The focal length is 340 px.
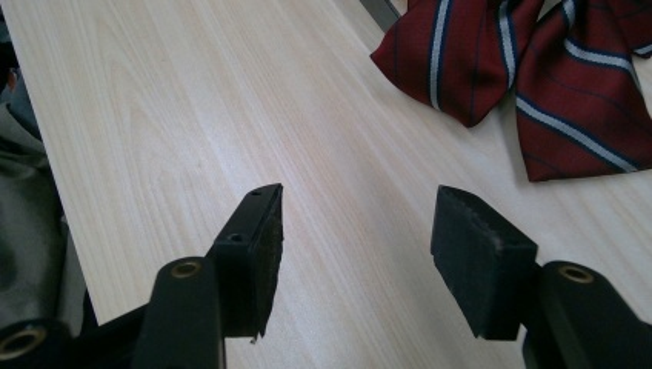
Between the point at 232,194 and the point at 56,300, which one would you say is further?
the point at 56,300

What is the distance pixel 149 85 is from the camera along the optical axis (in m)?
0.222

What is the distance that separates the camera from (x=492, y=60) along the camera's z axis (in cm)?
15.7

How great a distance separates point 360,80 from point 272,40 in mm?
64

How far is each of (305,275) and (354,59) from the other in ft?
0.418

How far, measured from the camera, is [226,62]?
21.4cm

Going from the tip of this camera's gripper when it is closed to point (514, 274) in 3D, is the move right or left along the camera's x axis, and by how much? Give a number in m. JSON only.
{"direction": "right", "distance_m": 0.030}

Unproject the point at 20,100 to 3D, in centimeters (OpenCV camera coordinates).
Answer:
(-28.0, -7.7, 30.5)

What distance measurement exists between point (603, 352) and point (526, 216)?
0.131m

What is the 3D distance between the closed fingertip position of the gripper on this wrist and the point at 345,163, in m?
0.076

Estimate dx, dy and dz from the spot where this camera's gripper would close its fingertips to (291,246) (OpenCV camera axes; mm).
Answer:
(-27, 28, 70)

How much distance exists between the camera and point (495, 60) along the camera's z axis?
0.158m

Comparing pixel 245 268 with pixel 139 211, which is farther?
pixel 139 211

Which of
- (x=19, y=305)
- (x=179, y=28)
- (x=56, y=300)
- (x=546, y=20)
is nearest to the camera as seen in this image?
(x=546, y=20)

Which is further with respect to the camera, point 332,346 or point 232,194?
point 232,194

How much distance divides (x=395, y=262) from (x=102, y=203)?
0.184 metres

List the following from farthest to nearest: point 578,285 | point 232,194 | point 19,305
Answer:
point 19,305
point 232,194
point 578,285

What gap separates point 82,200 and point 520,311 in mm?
245

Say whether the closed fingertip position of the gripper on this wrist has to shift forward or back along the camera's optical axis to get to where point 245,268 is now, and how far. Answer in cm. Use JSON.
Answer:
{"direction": "back", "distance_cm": 4.2}

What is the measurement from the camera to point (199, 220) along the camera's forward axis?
7.71 inches

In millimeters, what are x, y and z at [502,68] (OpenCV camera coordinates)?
(84, -55, 159)

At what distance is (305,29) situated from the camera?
8.17 inches

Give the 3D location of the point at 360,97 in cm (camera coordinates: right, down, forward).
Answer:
(2.0, -5.0, 19.2)

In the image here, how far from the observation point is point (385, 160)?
182mm

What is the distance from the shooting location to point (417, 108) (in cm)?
18.5

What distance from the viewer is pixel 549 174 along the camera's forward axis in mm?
158

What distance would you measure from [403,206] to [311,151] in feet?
0.197
